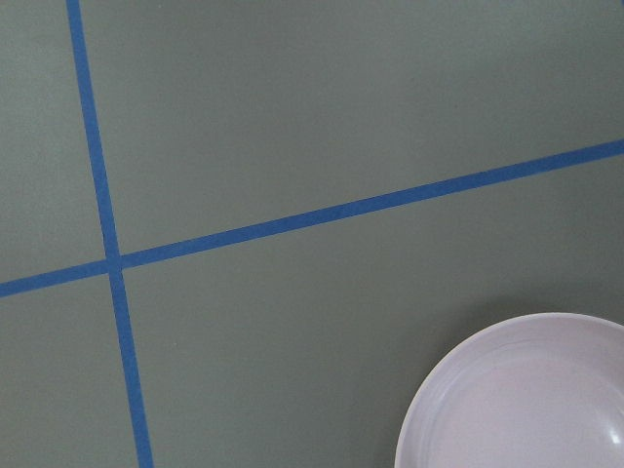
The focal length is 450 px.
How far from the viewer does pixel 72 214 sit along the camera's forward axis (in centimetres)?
33.1

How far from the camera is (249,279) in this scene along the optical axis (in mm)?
318

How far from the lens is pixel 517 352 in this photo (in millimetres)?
291

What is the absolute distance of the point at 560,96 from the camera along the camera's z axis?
320 millimetres

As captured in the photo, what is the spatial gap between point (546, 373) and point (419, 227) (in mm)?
124

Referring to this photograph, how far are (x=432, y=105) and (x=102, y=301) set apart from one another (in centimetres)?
27.4

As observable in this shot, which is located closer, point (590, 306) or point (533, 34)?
point (590, 306)

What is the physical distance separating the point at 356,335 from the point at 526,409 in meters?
0.118

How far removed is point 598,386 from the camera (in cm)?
28.7

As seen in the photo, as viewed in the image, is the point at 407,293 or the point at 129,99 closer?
the point at 407,293

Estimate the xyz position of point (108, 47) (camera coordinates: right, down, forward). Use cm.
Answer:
(-15.6, -14.5, 34.6)

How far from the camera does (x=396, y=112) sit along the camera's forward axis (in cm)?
32.6

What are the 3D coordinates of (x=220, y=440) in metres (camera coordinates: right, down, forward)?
(-0.062, 0.138, 0.305)

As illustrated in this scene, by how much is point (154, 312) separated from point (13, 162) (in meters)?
0.159

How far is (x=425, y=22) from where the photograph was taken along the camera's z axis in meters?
0.332

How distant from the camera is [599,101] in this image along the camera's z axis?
0.318 metres

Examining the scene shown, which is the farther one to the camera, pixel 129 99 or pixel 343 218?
pixel 129 99

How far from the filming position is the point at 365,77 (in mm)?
330

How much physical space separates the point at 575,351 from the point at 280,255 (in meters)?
0.202

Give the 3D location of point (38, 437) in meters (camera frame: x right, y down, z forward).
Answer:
(-0.190, 0.140, 0.313)

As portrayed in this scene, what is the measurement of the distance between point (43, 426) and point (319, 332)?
203mm
